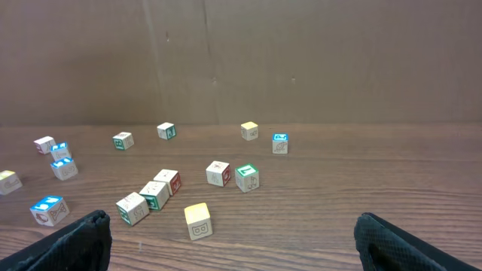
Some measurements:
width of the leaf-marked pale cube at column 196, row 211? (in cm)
2.9 centimeters
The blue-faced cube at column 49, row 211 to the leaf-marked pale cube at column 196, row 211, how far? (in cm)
21.9 centimeters
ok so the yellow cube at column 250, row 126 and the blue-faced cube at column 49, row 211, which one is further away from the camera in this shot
The yellow cube
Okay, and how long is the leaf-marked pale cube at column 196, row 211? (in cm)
4.2 centimeters
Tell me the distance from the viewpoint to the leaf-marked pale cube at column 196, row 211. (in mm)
319 millimeters
